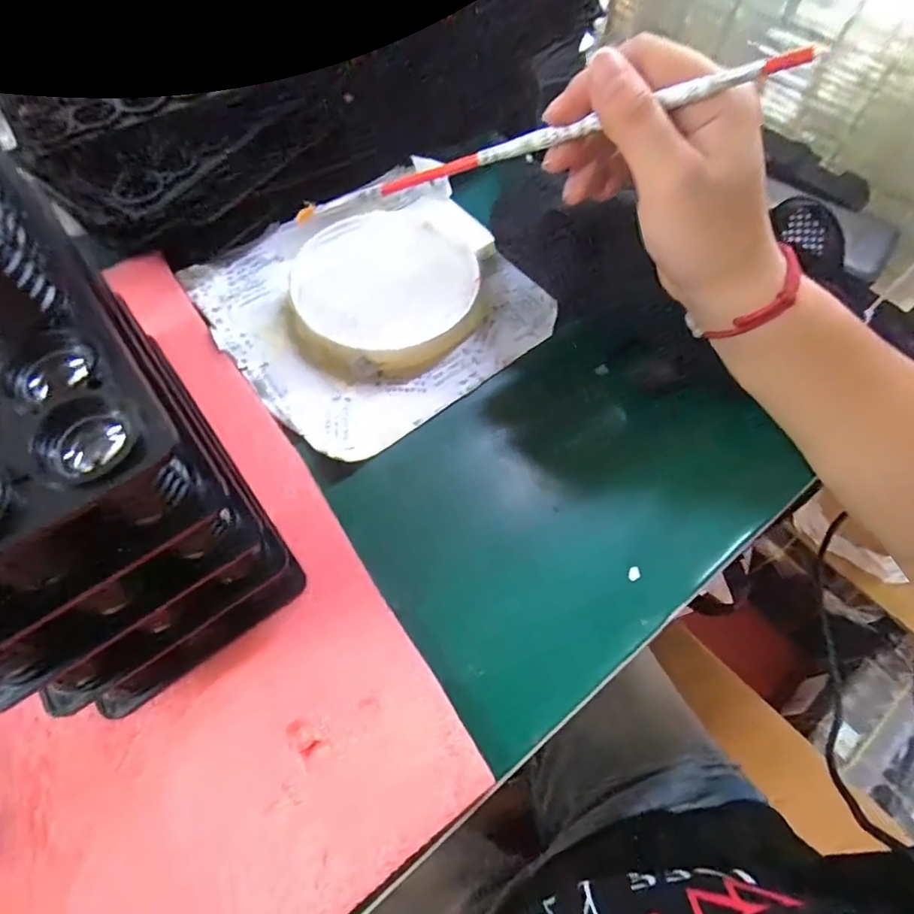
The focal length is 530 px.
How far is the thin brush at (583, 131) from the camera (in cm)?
23.9
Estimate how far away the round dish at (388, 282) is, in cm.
34.4
